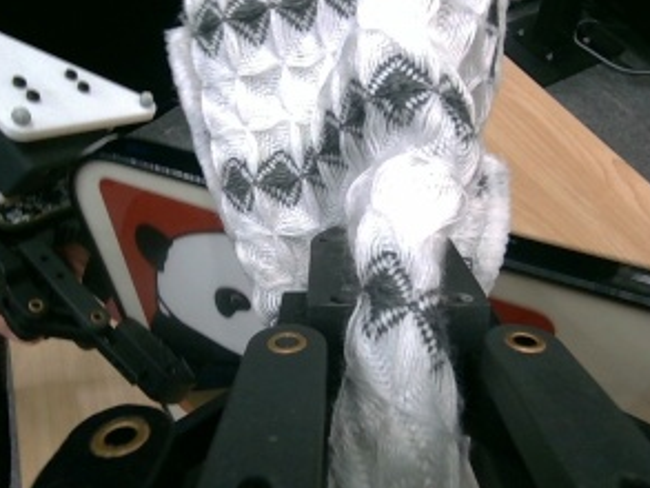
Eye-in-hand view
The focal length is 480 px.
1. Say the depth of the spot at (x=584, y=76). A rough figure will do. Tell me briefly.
54 inches, roughly.
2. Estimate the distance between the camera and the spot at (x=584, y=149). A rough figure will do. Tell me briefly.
It's about 19 inches away.
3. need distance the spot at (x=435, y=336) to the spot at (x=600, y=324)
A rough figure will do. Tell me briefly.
That's roughly 2 inches.
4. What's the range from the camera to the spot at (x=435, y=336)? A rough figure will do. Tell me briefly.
Close to 3 inches.
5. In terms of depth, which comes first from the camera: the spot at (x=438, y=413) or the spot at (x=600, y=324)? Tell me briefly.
That would be the spot at (x=438, y=413).
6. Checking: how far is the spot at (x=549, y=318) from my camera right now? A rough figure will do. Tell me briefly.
Roughly 4 inches from the viewpoint.
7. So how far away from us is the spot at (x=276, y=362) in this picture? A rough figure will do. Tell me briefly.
Its depth is about 3 inches.
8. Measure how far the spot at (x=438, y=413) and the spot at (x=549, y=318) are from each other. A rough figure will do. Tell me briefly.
Around 2 inches.
